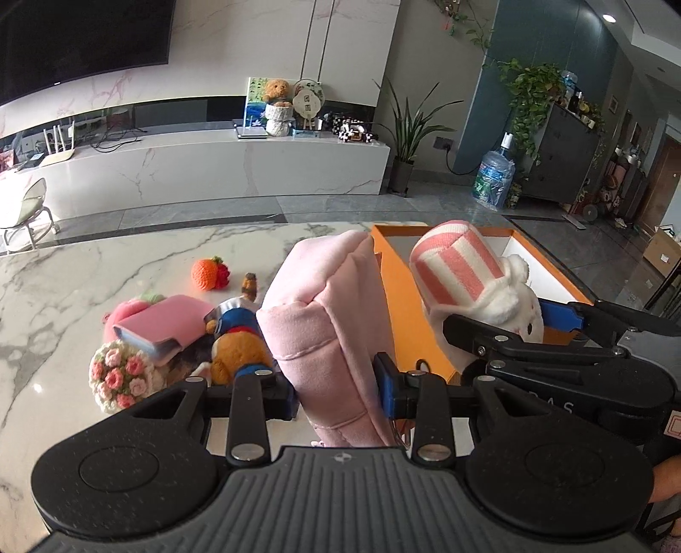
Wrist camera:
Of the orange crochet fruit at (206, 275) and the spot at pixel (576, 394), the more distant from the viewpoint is the orange crochet fruit at (206, 275).
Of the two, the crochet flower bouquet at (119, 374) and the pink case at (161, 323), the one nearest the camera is the crochet flower bouquet.
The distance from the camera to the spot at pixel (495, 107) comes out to 199.3 cm.
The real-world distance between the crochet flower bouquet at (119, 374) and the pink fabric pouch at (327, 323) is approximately 22.1 cm.
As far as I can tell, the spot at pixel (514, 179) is 220.3 cm from the camera.
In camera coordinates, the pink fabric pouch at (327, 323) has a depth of 10.5 cm.
